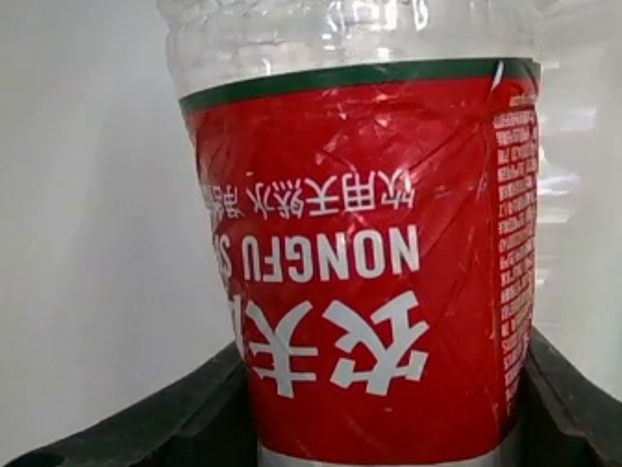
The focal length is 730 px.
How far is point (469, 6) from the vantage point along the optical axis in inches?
3.49

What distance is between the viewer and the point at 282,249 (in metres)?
0.094

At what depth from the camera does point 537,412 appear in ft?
0.305

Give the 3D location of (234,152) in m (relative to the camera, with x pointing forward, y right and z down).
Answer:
(0.096, -0.009, -0.010)

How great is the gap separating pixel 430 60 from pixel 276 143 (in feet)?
0.070

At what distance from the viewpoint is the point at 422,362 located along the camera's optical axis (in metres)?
0.093

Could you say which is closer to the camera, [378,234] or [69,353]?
[378,234]

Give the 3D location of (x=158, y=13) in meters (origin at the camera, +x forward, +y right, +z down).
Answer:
(0.247, -0.049, -0.071)

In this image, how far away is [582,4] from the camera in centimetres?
26.6

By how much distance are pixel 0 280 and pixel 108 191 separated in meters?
0.043

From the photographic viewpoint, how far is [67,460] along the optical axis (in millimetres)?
81

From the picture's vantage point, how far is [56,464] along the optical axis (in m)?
0.079

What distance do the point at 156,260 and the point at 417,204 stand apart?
0.570 ft

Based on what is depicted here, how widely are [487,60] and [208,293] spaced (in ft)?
0.582

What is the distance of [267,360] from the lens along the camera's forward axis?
100mm

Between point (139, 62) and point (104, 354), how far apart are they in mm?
96

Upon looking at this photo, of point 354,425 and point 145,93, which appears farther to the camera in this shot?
point 145,93

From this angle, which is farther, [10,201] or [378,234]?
[10,201]

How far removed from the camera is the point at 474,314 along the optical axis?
9.4cm

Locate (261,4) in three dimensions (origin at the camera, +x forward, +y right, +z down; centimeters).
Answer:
(9.1, -0.6, -2.8)

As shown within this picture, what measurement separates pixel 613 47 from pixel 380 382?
225mm
